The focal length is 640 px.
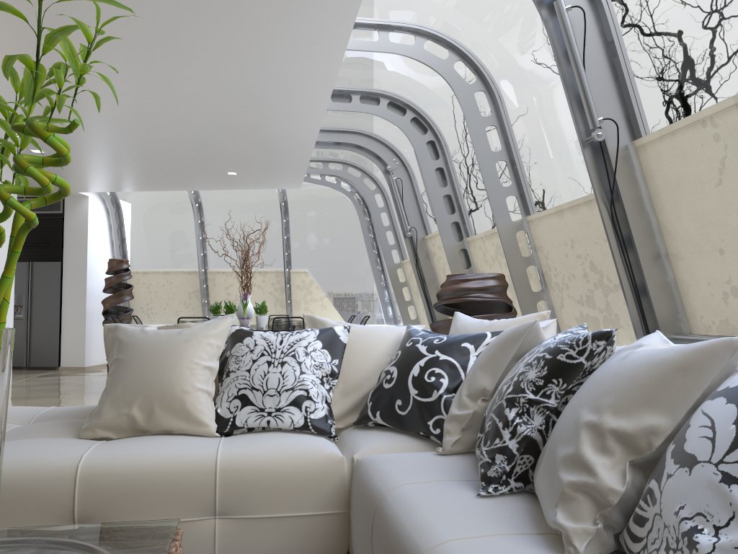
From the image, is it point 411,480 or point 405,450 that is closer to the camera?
point 411,480

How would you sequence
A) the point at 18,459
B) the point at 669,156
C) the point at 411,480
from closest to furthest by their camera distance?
the point at 411,480 → the point at 18,459 → the point at 669,156

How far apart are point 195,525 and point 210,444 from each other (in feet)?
0.97

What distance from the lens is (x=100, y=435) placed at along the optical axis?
2.54 meters

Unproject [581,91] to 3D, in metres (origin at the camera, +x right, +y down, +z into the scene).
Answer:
(1.18, -1.02, 3.53)

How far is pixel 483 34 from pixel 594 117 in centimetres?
164

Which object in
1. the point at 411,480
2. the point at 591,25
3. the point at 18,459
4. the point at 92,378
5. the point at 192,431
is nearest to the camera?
the point at 411,480

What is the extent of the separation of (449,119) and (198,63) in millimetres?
2481

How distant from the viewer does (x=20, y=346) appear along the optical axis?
10.7m

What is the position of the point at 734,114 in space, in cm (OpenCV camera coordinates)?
(162, -72, 284)

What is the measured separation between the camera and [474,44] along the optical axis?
16.4ft

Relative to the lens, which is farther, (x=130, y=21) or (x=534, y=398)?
(x=130, y=21)

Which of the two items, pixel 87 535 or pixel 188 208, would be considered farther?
pixel 188 208

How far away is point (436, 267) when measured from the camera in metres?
8.02

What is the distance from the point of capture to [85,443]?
2.41 meters

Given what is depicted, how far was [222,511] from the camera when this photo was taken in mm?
2206

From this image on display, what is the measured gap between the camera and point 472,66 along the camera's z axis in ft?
17.1

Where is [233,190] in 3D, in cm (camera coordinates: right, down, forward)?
(-236, -152, 1118)

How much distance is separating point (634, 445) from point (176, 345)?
1.90 metres

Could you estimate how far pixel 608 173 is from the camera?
3.66 metres

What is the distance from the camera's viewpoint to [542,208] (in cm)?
499

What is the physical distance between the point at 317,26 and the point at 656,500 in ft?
12.9

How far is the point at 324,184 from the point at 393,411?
27.0ft
